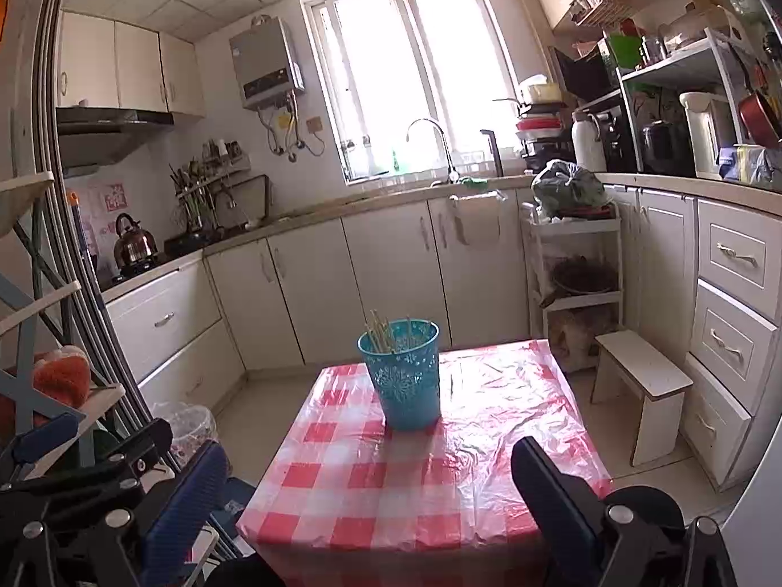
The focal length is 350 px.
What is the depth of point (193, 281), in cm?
155.2
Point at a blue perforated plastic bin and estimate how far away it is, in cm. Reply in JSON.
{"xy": [405, 378], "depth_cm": 55.1}
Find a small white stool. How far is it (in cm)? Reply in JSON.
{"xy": [631, 361], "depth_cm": 85.8}
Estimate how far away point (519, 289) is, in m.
1.48
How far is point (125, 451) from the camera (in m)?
0.13
